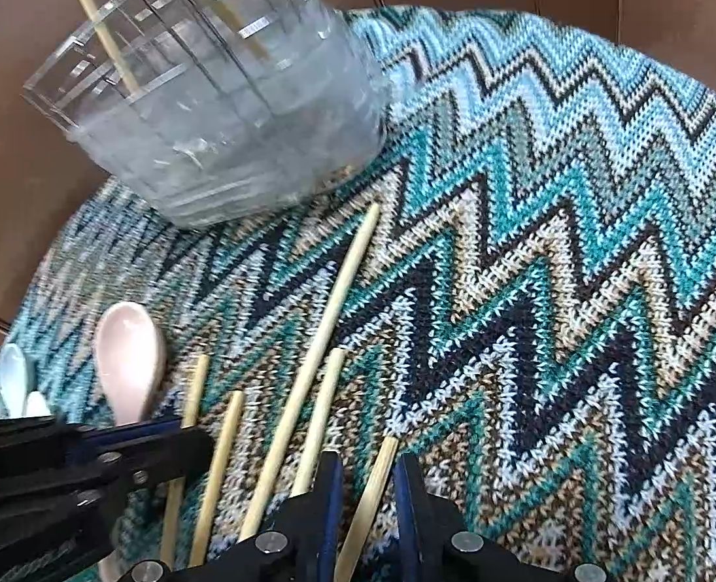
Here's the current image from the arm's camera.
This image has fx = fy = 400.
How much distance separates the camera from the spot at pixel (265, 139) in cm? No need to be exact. 16
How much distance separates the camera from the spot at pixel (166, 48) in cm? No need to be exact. 12
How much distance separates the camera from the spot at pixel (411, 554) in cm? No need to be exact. 7
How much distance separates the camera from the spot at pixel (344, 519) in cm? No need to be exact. 12
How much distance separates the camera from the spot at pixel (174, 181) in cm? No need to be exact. 18
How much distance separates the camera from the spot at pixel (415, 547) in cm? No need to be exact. 7
